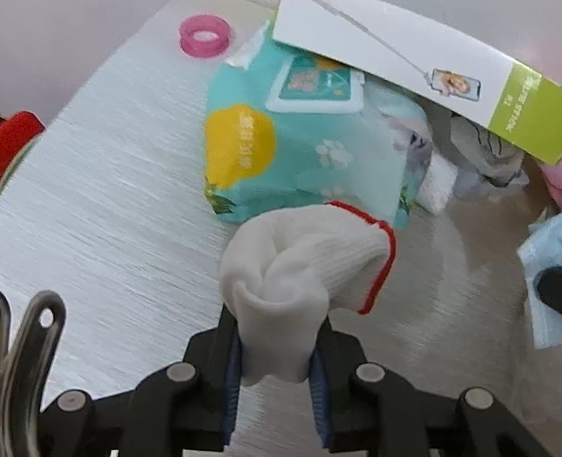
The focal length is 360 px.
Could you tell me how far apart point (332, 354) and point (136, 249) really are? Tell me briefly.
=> Roughly 5.9 in.
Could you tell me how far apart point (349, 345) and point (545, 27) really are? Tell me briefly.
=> Roughly 11.5 in.
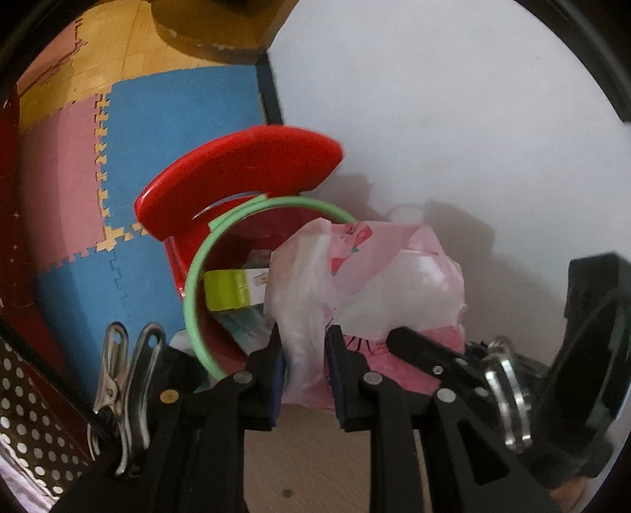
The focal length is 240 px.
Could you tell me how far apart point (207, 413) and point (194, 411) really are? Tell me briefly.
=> Roughly 0.2 in.
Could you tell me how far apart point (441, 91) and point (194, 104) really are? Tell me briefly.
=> Roughly 29.1 in.
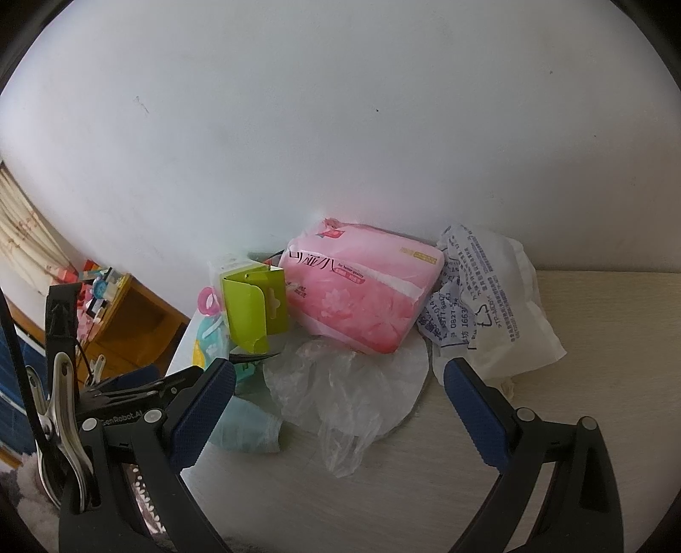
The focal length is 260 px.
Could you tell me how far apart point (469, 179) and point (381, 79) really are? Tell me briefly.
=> Roughly 4.0 in.
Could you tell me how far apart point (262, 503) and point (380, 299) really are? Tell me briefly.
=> Roughly 9.5 in.
